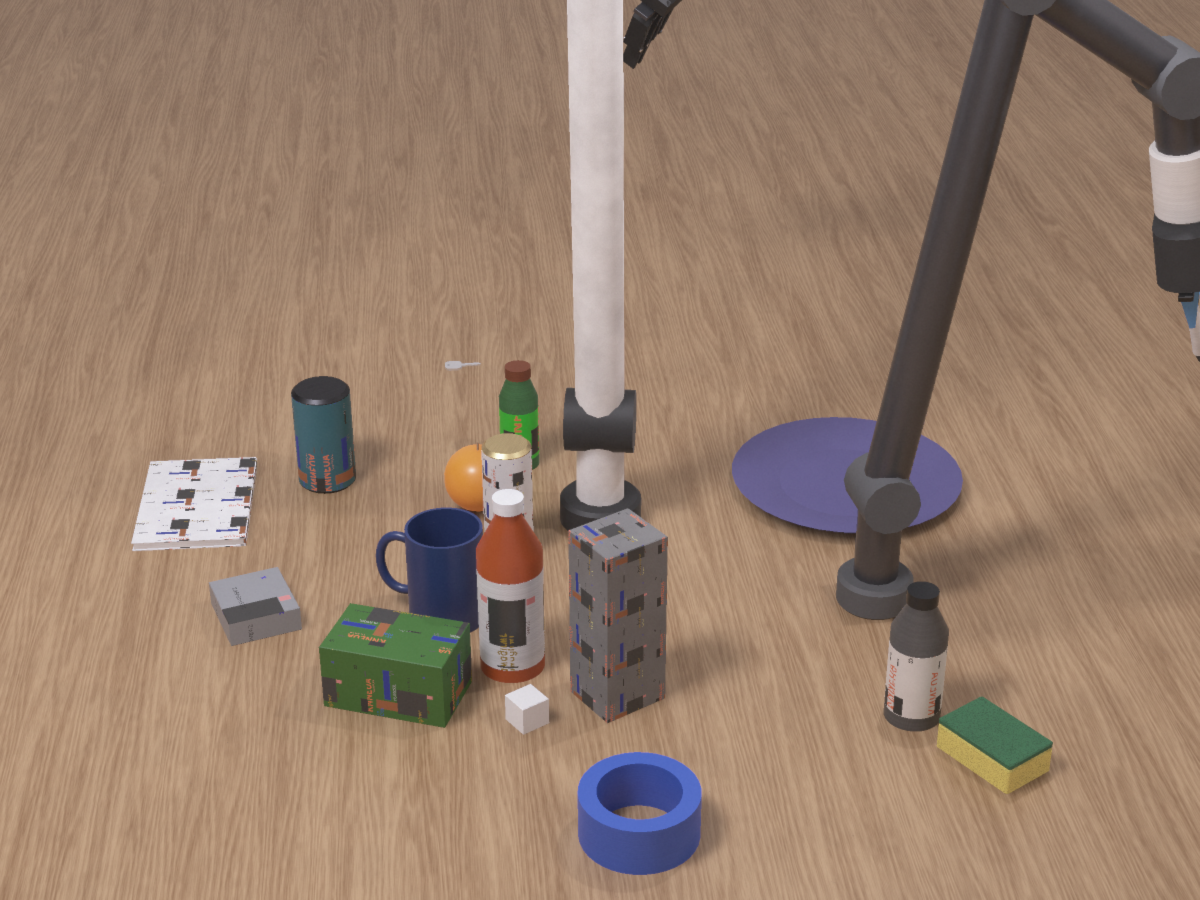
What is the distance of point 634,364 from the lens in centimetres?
254.9

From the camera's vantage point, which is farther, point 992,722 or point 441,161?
point 441,161

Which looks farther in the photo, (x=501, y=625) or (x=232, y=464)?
(x=232, y=464)

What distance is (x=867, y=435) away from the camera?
2.36 m

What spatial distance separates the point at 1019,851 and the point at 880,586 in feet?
1.24

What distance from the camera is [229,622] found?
78.48 inches

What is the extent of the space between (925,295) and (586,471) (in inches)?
17.97

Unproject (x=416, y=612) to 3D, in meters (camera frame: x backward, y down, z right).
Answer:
(-2.017, 0.166, -0.187)

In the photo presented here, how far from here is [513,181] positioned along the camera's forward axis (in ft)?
10.16

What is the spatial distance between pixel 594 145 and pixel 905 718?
62.9cm

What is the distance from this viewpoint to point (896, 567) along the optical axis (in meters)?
2.04

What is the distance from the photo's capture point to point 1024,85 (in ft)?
11.43

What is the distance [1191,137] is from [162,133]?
1941 mm

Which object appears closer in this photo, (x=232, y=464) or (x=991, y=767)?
(x=991, y=767)

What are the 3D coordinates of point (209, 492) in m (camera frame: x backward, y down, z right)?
(-2.251, 0.048, -0.445)

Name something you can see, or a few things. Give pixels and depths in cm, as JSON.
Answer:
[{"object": "bottle", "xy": [510, 594], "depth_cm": 189.8}, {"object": "plate", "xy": [816, 465], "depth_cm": 231.3}]

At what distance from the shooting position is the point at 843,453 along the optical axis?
2.34m

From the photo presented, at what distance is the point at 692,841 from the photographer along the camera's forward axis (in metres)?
1.72
